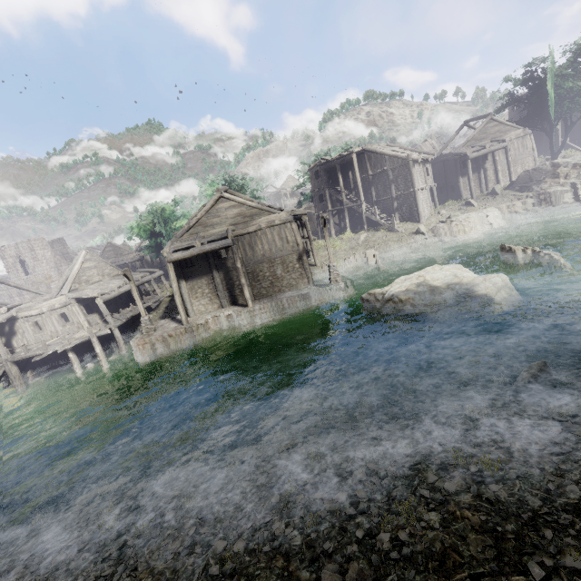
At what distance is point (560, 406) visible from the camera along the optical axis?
253 inches

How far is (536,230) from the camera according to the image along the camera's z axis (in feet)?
73.3

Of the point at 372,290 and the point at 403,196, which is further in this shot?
the point at 403,196

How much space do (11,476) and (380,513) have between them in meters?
13.8

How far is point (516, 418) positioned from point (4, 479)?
16940 mm

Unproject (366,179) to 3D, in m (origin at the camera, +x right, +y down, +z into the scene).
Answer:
(8.73, -12.80, 33.44)

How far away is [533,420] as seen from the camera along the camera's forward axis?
20.4ft

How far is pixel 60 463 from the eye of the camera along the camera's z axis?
10.6 meters

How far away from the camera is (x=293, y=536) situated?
5.08 metres

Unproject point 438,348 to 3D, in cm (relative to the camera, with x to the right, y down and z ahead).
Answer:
(567, 220, 1109)

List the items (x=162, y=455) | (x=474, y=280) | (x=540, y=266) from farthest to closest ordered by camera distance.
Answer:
1. (x=540, y=266)
2. (x=474, y=280)
3. (x=162, y=455)

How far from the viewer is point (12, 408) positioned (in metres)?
18.5

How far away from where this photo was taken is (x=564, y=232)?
802 inches

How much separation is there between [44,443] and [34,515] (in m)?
5.54

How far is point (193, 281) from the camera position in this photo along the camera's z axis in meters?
22.2

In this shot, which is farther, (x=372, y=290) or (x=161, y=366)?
(x=161, y=366)

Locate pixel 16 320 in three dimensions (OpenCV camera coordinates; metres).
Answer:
(-21.79, 2.42, 23.12)

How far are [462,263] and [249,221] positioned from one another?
15.6 metres

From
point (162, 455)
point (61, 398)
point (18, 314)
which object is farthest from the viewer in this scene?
point (18, 314)

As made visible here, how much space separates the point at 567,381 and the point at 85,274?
1213 inches

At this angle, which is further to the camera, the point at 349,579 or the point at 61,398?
the point at 61,398

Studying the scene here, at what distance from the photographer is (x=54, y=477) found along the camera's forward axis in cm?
1006

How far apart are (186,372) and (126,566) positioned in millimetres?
10935
